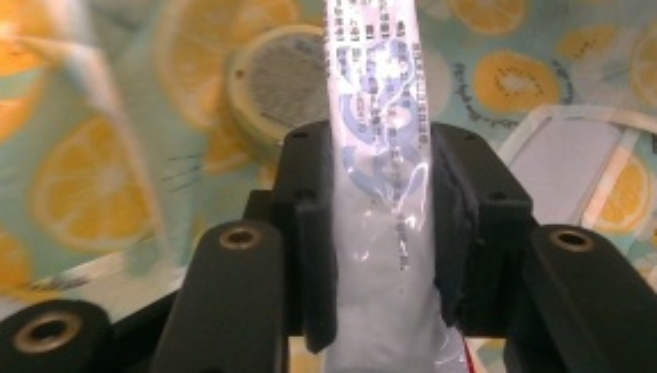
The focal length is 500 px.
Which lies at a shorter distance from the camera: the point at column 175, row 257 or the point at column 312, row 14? The point at column 175, row 257.
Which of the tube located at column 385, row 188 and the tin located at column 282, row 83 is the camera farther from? The tin.
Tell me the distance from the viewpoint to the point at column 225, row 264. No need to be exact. About 7 centimeters.
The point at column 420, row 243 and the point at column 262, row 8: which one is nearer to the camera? The point at column 420, row 243.
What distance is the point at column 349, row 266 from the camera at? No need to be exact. About 10 centimeters.
